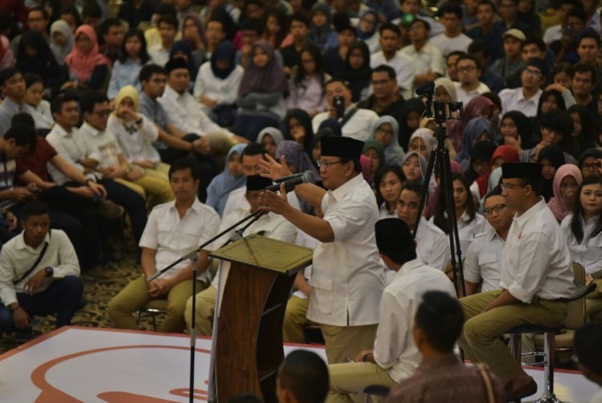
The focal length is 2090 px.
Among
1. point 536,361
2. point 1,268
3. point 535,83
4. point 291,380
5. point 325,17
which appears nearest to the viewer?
point 291,380

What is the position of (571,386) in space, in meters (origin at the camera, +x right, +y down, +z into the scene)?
(1.46, 1.00, 11.28)

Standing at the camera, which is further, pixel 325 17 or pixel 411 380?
pixel 325 17

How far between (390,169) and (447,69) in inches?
274

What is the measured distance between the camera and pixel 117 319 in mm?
13635

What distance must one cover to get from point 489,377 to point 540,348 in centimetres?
559

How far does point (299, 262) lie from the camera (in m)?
9.41

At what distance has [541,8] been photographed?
23977 millimetres

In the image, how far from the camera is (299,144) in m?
16.9

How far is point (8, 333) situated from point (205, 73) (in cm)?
734

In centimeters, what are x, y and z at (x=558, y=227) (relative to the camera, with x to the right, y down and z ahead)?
(126, 13, 1025)

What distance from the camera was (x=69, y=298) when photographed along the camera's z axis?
13.7m

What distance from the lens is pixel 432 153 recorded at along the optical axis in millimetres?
11851

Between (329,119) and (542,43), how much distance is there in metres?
2.98

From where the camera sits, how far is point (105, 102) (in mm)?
17306

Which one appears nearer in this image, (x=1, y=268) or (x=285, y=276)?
(x=285, y=276)

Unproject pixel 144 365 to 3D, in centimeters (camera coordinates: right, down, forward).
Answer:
(-90, 94, 1199)

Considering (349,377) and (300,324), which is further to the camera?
(300,324)

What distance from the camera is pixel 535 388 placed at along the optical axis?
10011 mm

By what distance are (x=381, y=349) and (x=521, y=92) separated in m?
9.94

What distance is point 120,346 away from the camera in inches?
496

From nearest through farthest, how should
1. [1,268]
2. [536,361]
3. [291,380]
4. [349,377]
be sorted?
1. [291,380]
2. [349,377]
3. [536,361]
4. [1,268]

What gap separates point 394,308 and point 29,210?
18.3 ft
